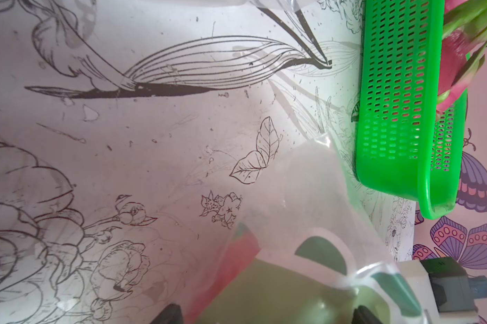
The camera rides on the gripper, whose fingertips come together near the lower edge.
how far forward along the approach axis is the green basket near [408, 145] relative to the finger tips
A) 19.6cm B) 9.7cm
A
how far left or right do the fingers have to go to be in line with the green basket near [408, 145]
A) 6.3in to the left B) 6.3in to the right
B
